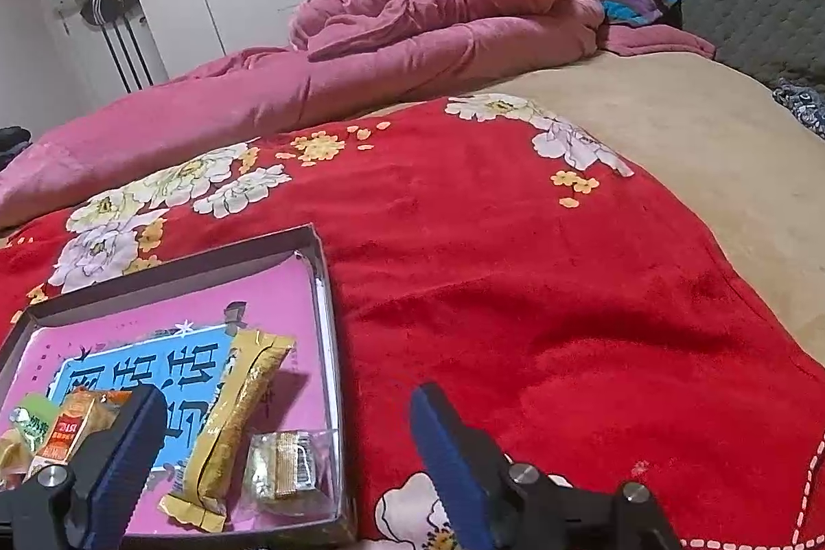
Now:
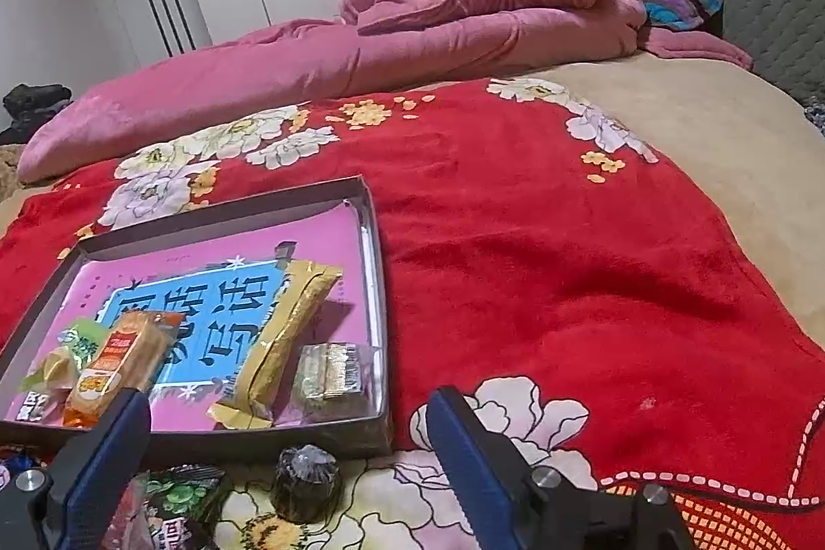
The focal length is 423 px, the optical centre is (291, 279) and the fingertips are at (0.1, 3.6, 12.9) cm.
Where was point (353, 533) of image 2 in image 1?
out of view
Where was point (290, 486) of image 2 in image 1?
out of view
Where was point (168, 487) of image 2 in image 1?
out of view
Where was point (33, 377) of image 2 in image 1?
out of view
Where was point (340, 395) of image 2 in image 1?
[293, 492]
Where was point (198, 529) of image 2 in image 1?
out of view
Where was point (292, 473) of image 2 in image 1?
out of view
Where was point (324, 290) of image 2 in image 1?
[274, 365]
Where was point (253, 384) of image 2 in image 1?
[201, 479]
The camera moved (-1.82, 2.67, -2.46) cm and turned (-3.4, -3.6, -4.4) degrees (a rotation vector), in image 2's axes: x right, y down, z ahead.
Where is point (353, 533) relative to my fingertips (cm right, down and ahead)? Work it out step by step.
Same point in image 1: out of view, so can't triangulate
Depth ~ 16.0 cm
Right of the camera ~ 2.7 cm
Down from the camera ~ 11.2 cm
Offset = (right, down, depth) - fingertips = (2.7, 11.2, 16.0) - (0.1, 3.6, 12.9) = (2.6, 7.6, 3.1) cm
Between the fingers? no
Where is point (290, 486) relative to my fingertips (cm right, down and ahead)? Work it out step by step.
Same point in image 1: out of view, so can't triangulate
Depth ~ 17.2 cm
Right of the camera ~ -0.1 cm
Down from the camera ~ 9.2 cm
Offset = (right, down, depth) - fingertips = (-0.1, 9.2, 17.2) - (0.1, 3.6, 12.9) = (-0.2, 5.6, 4.3) cm
Between the fingers? no
